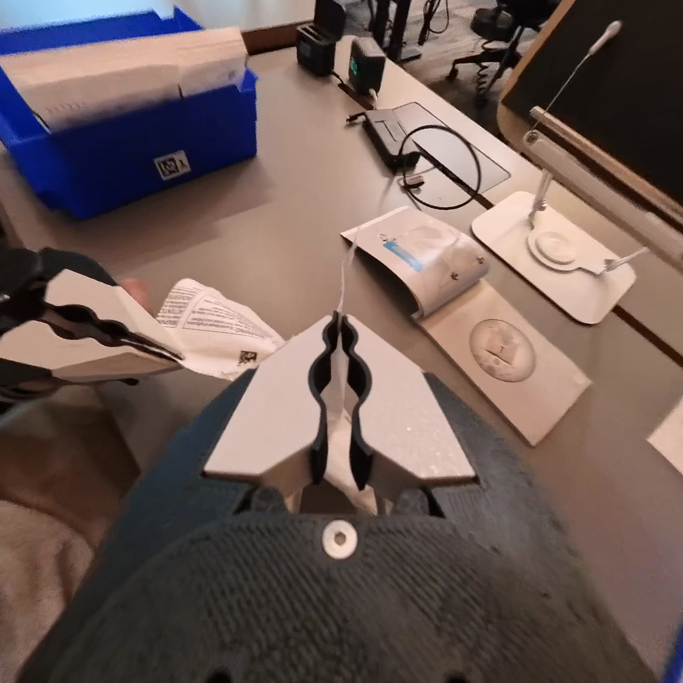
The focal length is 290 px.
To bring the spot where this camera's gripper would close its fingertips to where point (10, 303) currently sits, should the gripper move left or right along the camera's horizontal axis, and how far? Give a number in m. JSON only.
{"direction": "left", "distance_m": 0.199}

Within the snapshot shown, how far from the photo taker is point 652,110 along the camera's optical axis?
0.852ft

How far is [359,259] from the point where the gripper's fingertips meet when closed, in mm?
266

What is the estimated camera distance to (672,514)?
0.299 metres

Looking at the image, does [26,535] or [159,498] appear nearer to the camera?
[159,498]

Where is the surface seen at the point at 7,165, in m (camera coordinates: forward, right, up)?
(0.393, -0.458, 0.242)

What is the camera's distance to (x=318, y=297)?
36.5cm

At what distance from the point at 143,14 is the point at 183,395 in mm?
541

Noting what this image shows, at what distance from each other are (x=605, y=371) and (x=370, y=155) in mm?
478

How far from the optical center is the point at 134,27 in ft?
1.339

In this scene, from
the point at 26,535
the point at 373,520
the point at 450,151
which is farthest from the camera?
the point at 450,151

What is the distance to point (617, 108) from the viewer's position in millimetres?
274

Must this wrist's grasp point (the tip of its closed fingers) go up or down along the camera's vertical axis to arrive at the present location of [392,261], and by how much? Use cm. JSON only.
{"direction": "up", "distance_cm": 8.7}

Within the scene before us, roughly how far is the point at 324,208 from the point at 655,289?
0.517 m

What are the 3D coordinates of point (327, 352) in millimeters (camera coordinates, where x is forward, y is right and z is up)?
(104, -5, -4)

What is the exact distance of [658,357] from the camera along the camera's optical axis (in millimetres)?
383

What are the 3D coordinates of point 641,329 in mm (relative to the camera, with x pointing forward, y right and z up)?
(400, 420, 17)

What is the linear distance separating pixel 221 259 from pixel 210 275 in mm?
27

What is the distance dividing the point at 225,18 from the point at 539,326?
826mm

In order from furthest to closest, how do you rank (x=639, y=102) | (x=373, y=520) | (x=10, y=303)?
1. (x=639, y=102)
2. (x=10, y=303)
3. (x=373, y=520)

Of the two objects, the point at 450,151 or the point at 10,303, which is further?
the point at 450,151

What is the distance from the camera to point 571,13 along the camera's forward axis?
278 mm

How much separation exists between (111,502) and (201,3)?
0.915 meters

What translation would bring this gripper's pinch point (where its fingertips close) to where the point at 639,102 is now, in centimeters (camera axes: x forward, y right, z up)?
(11.1, 27.4, 20.5)

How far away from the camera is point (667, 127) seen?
25.7 centimetres

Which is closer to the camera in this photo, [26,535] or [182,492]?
[182,492]

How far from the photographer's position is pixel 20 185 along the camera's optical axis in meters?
0.382
